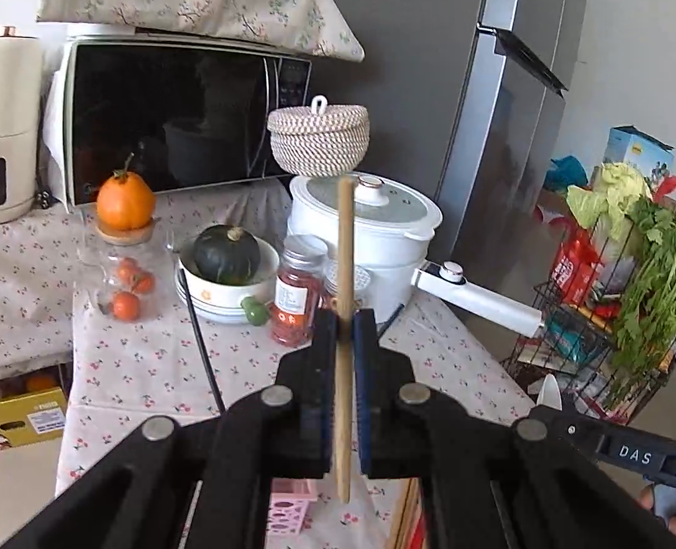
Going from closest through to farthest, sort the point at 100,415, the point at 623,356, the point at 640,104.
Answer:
the point at 100,415, the point at 623,356, the point at 640,104

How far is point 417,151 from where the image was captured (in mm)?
758

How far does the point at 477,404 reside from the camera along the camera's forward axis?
1.586 ft

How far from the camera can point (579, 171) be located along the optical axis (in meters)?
2.203

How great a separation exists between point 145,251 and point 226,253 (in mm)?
115

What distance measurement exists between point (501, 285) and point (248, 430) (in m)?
1.517

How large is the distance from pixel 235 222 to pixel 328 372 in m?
0.718

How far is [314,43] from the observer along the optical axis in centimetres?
59.8

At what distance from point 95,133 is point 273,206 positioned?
0.440 metres

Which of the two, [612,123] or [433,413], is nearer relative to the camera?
[433,413]

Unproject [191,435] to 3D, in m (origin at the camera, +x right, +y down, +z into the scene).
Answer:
(-0.030, 0.034, 0.071)

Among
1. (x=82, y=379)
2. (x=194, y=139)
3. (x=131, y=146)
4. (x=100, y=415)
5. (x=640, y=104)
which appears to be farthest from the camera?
(x=640, y=104)

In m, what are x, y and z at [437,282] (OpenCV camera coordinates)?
(0.146, 0.014, 0.550)

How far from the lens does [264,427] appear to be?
2.86 inches

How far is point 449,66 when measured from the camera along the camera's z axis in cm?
65.0

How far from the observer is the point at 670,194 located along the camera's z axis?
0.381m

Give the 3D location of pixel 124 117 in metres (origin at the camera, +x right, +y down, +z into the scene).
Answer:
(-0.315, -0.218, 0.461)

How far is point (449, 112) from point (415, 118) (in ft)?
0.265

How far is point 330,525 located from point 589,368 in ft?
1.616

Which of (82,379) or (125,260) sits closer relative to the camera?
(82,379)

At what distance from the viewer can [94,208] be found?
0.542 meters

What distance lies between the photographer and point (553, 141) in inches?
47.19

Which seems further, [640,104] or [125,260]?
[640,104]
